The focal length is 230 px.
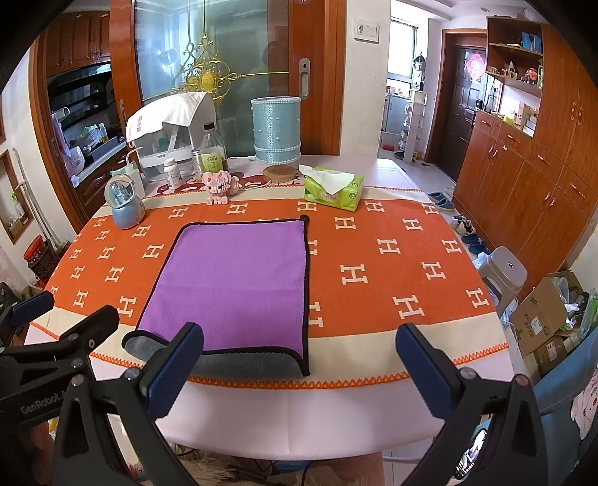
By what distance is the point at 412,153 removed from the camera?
104.20 inches

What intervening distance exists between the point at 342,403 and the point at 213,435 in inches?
6.96

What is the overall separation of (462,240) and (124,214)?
2.143m

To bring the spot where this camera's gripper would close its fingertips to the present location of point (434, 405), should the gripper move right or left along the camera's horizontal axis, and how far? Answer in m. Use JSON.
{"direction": "right", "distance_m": 0.054}

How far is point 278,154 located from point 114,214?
49.2 cm

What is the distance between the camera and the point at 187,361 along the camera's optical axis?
0.091 metres

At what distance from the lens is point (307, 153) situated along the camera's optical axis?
2.709 ft

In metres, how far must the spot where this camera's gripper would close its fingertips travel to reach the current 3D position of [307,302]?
0.233

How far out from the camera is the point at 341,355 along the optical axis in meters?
0.300

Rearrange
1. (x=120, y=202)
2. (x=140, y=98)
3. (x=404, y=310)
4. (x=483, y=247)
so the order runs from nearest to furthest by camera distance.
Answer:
1. (x=404, y=310)
2. (x=120, y=202)
3. (x=140, y=98)
4. (x=483, y=247)

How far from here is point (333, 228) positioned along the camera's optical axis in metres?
0.495

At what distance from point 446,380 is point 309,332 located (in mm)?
274

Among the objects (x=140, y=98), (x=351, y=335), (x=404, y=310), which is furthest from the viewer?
(x=140, y=98)

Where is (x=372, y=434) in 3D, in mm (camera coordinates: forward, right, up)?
(216, 92, -228)

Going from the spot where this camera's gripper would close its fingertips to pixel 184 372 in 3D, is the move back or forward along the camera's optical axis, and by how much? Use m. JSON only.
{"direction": "back", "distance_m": 0.043}

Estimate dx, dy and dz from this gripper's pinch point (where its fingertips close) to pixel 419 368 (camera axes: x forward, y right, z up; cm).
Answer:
(-4.5, 5.3, -1.4)

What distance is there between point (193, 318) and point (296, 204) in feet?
1.201

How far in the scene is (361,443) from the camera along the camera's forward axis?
0.684ft

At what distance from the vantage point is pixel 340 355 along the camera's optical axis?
0.300m

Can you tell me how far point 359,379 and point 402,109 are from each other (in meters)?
3.598

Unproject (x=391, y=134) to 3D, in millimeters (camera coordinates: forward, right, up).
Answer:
(2875, 1372, 1838)

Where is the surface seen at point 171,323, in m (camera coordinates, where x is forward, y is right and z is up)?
(0.323, -0.211, -0.110)

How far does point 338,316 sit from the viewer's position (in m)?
0.345

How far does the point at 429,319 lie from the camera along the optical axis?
33.1 centimetres

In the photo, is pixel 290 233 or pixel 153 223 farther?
pixel 153 223

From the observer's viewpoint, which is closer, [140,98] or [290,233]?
[290,233]

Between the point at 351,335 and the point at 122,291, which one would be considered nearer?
the point at 351,335
